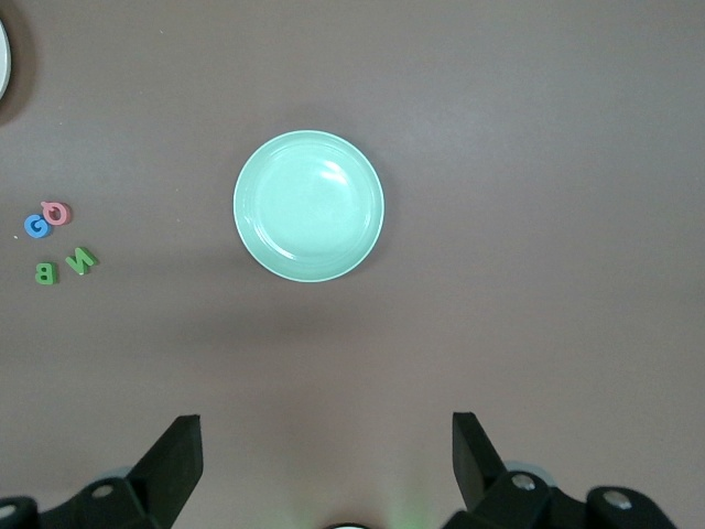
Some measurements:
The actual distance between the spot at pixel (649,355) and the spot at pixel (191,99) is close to 733mm.
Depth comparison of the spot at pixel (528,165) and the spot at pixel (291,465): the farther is the spot at pixel (291,465).
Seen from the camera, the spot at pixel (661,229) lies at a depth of 575mm.
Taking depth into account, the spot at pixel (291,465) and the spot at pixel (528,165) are 561mm apart.
